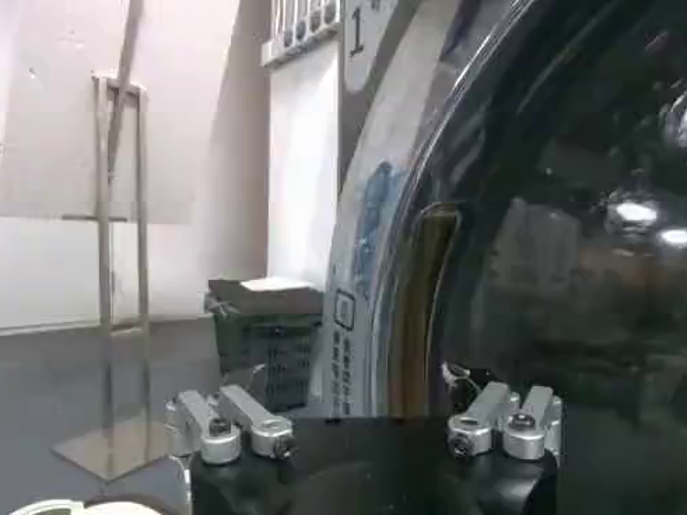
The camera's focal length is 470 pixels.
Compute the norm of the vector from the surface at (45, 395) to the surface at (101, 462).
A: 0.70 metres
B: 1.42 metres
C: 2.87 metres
A
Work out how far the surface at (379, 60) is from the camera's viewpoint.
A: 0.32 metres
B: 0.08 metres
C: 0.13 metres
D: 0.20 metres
A
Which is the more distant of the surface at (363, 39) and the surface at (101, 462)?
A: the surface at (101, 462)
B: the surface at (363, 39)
A
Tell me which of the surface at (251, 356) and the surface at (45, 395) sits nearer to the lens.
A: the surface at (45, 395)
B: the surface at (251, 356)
B
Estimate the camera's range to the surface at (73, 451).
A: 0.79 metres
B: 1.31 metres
B
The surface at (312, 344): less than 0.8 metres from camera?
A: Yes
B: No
B
